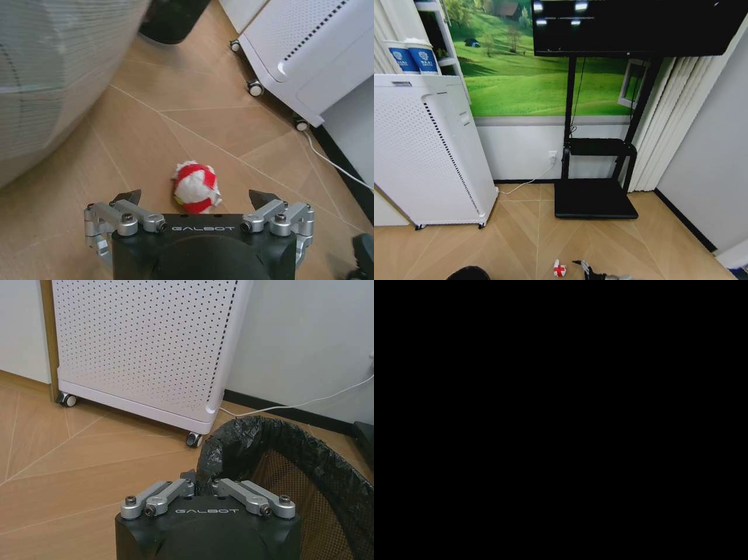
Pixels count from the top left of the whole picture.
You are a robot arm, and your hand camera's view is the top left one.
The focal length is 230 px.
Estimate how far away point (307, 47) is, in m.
0.742
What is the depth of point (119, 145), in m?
0.307
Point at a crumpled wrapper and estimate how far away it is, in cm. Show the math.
Pixel: (195, 187)
Edges: (173, 192), (217, 182)
Size in the image = √((217 - 173)² + (192 - 182)²) = 45 px
Physical size ≈ 5.7 cm
Depth = focal length · physical size / size in the image = 230 · 5.7 / 45 = 29.1 cm
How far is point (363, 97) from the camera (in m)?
1.006
